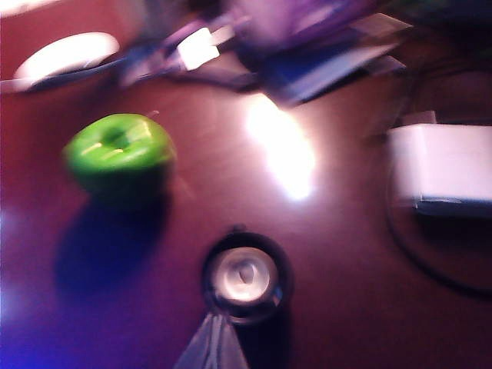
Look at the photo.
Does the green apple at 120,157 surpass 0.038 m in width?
Yep

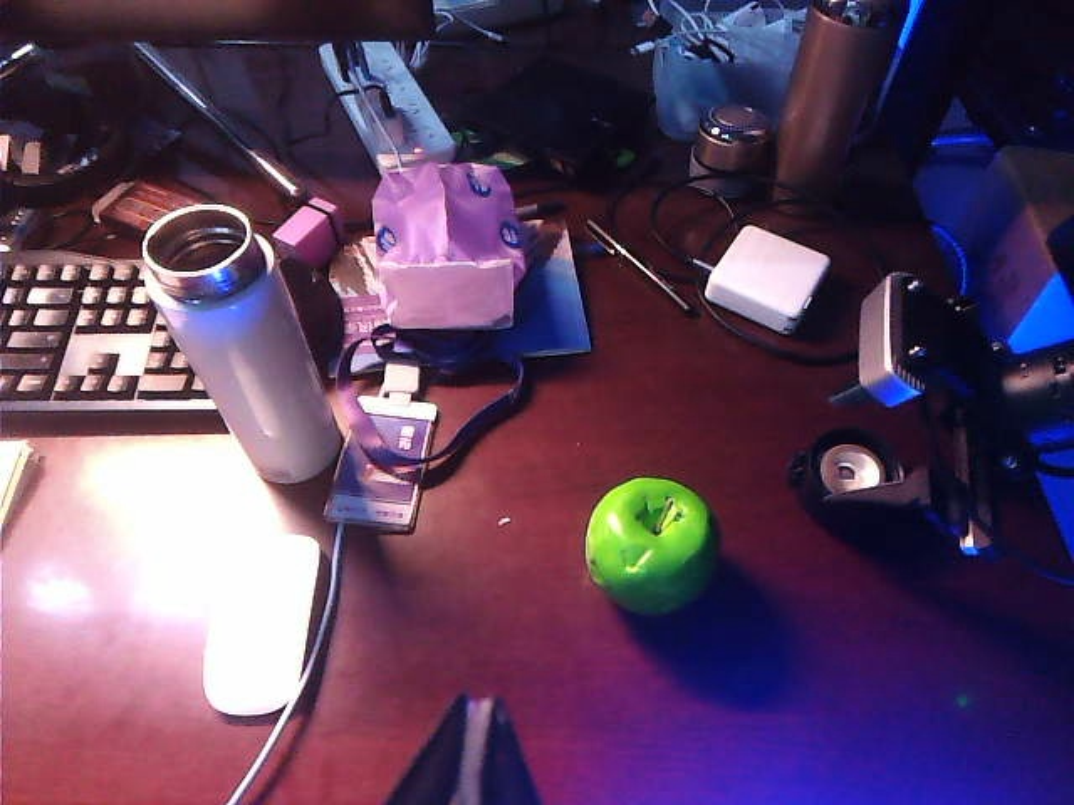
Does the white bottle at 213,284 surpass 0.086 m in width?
Nope

